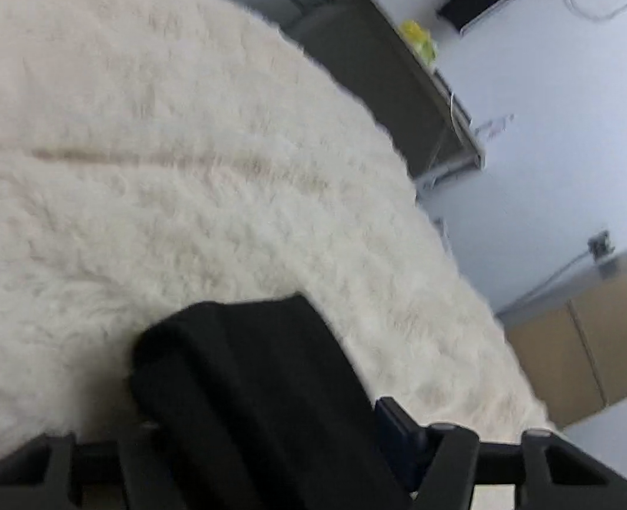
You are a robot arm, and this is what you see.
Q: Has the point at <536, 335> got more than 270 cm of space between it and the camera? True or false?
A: false
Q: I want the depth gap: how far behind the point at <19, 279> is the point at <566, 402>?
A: by 100.7 cm
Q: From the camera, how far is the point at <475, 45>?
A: 153.2 cm from the camera.
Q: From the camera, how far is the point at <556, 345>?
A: Roughly 117.9 cm.
